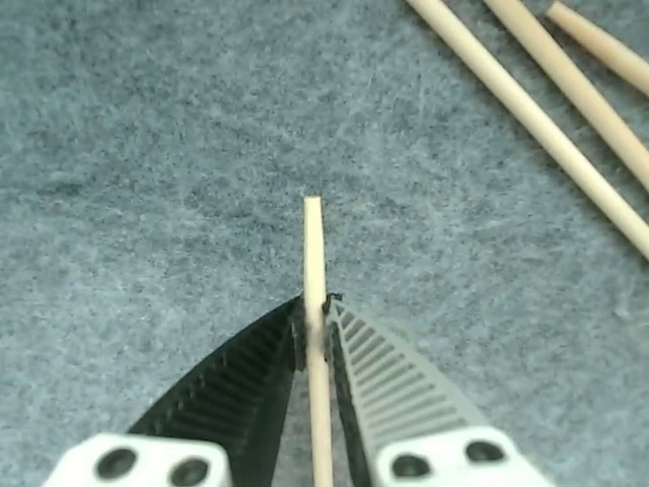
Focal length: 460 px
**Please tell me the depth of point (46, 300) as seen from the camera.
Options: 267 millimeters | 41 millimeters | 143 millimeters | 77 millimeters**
143 millimeters

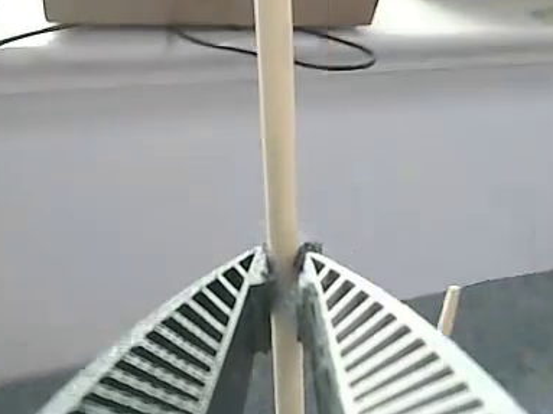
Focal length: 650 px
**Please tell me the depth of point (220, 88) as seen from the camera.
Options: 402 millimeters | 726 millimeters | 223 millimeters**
402 millimeters

